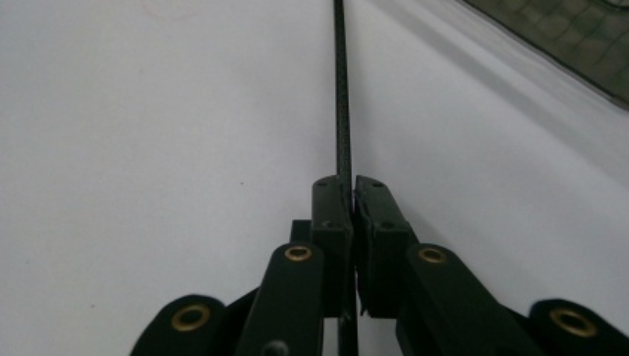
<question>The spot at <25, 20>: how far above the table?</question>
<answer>0.0 in</answer>
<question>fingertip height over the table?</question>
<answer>0.6 in</answer>
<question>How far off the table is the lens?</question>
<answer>4.9 in</answer>
